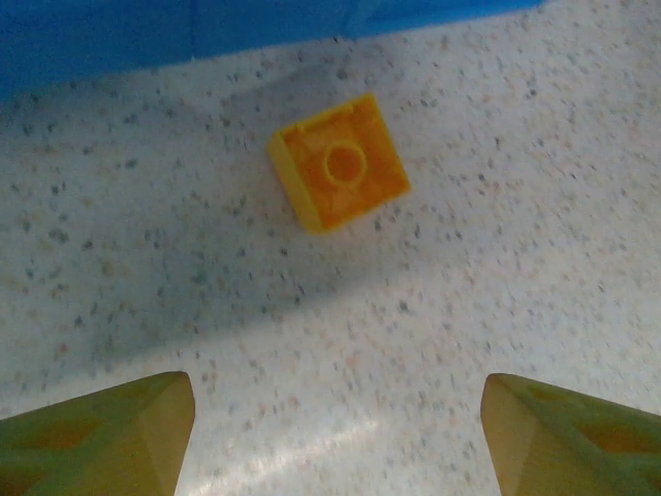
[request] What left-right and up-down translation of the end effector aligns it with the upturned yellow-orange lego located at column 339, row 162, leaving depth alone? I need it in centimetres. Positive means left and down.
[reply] 0.0, -4.1
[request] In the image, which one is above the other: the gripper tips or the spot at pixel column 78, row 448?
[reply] The gripper tips
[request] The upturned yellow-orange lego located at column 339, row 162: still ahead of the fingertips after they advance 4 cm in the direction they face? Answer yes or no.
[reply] Yes
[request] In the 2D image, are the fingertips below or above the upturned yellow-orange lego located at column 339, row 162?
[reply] Below
